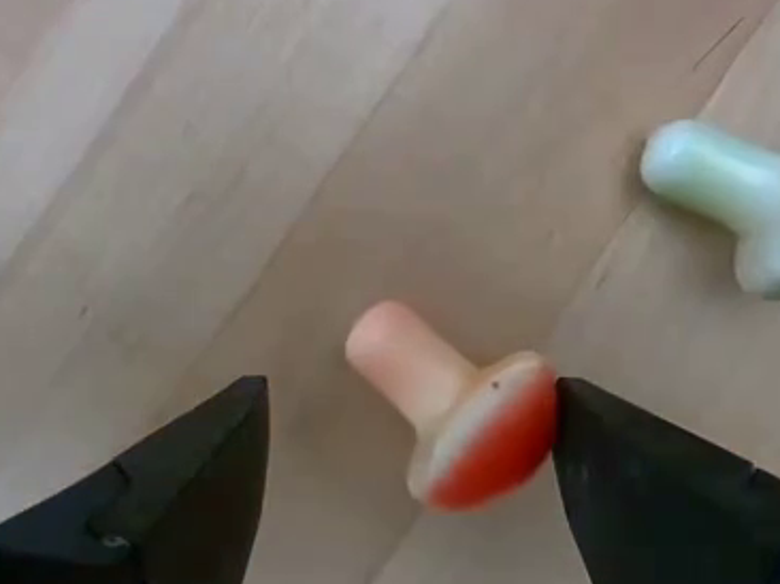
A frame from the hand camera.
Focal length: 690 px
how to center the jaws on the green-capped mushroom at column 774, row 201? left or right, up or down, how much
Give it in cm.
The offset is 5.3 cm right and 3.3 cm up.
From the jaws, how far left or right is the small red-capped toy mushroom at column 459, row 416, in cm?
My estimate is 0.4 cm right.
